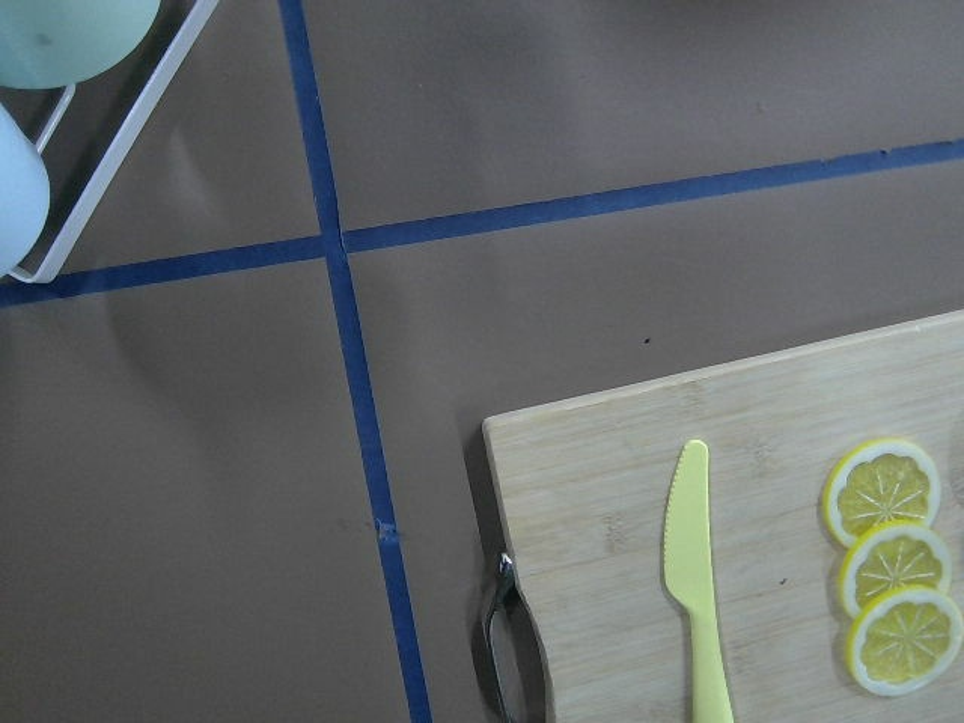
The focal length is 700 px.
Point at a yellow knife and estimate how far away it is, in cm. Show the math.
Location: (687, 558)
Edge pixels: (666, 585), (712, 581)
Size in pixels = √((712 - 666)² + (585 - 581)²) = 46 px
Actual size ≈ 2.2 cm
Distance = focal length × actual size / size in pixels = 700 × 2.2 / 46 = 33.5 cm
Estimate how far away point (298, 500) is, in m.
0.321
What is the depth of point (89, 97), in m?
0.297
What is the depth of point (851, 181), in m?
0.338
